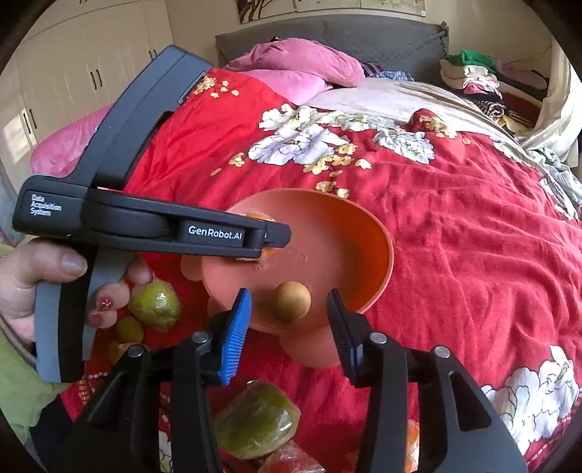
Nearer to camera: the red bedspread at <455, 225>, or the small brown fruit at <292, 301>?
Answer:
The small brown fruit.
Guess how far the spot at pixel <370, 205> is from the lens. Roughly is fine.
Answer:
21cm.
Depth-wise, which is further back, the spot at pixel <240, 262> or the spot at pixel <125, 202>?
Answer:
The spot at pixel <240, 262>.
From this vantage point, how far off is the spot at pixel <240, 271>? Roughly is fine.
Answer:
18cm.
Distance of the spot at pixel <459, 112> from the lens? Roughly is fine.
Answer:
52cm.
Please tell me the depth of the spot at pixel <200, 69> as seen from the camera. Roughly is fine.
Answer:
8cm.
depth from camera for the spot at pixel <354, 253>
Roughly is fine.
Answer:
17cm.
